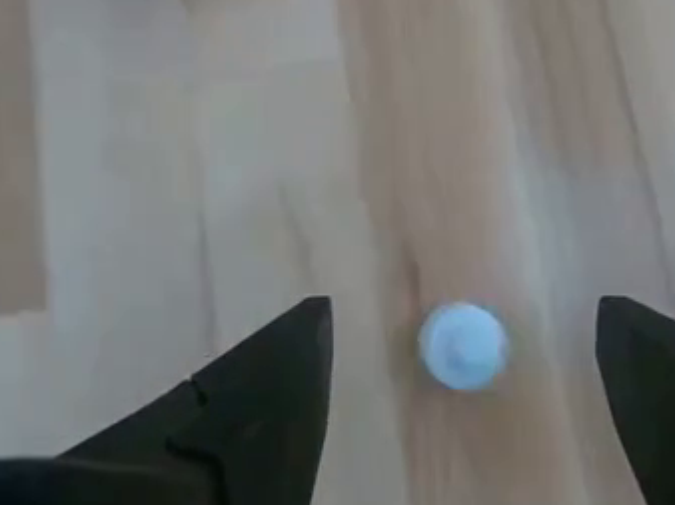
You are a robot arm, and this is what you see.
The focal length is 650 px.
Exceeds 40 mm in width: the white-capped bottle? No
